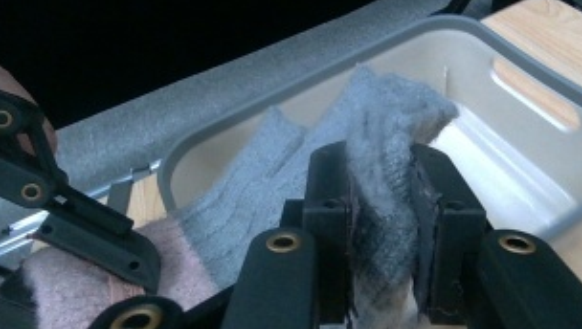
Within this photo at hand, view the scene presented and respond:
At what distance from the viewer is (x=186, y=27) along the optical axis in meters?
1.23

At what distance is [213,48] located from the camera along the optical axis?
1.31 meters

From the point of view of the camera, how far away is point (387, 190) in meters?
0.09

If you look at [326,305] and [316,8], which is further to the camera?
[316,8]

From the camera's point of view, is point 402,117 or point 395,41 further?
point 395,41

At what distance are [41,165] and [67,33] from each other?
45.19 inches

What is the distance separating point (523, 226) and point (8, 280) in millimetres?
296

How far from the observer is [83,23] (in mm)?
1116

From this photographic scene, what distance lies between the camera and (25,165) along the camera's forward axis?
13.2 centimetres

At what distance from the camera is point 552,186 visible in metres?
0.30

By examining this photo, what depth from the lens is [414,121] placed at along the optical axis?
0.340 feet

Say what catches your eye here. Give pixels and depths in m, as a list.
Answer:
- cuff [73, 305]: 0.109 m

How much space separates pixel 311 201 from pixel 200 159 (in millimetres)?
246

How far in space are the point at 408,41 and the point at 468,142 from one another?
0.10m

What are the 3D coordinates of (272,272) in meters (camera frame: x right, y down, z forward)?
(-0.003, 0.017, 0.065)

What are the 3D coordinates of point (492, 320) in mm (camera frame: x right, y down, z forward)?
(33, 26, 65)

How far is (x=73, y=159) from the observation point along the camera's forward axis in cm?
130.1

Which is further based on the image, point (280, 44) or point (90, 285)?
point (280, 44)
